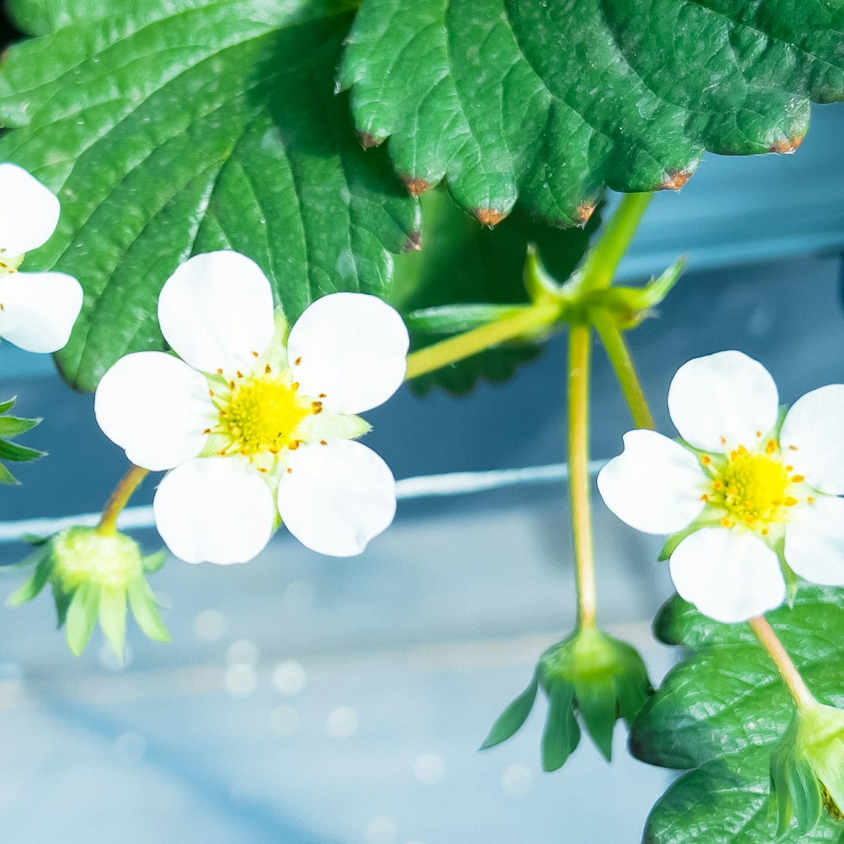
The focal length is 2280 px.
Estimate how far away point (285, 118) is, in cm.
23.2
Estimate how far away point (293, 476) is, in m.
0.221
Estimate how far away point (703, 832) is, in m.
0.236
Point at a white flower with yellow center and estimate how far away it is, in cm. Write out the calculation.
Location: (258, 413)
Edges: (175, 270), (340, 553)
Size in pixels = sqrt((340 - 175)**2 + (553 - 270)**2) = 328 px
Physical size ~ 3.2 cm
Depth = focal length * physical size / size in pixels = 2280 * 3.2 / 328 = 22.2 cm
